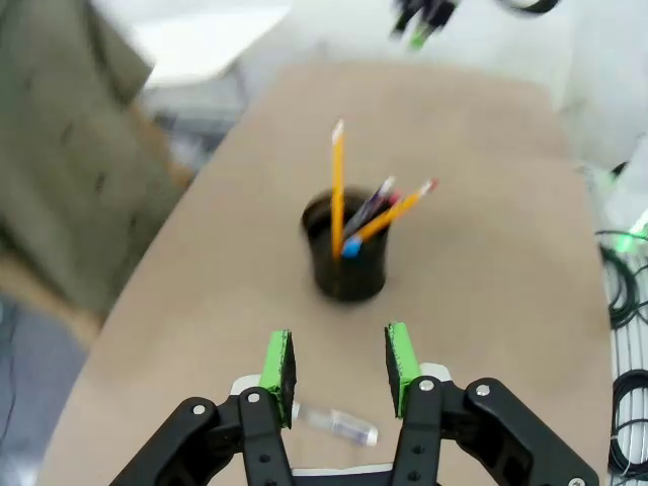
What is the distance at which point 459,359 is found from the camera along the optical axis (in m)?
0.345

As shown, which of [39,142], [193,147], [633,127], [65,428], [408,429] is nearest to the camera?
[408,429]

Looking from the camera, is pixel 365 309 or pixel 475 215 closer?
pixel 365 309

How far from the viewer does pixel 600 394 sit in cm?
30.3

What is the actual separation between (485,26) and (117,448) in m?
1.731

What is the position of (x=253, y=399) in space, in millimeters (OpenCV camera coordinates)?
(-23, 42, 104)

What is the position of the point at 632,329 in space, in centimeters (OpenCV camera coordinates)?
(50.8, 11.5, 46.0)

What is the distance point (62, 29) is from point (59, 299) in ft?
1.479

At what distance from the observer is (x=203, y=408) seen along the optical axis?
0.325 feet

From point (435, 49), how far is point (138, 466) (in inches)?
67.38

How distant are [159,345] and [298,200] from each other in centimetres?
25.3

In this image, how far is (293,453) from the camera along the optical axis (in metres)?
0.303

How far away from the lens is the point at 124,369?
353 mm

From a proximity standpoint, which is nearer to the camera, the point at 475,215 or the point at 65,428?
the point at 65,428

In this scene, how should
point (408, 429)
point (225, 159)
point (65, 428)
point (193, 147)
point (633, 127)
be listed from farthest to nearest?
1. point (193, 147)
2. point (633, 127)
3. point (225, 159)
4. point (65, 428)
5. point (408, 429)

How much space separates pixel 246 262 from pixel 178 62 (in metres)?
0.750

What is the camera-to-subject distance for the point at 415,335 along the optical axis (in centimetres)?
36.3

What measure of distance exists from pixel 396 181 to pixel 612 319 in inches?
16.85

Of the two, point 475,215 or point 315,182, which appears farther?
point 315,182

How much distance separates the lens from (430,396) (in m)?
0.099

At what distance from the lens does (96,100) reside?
446mm

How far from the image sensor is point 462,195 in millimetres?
468

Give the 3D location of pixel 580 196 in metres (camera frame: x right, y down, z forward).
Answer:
(0.377, -0.098, 0.458)
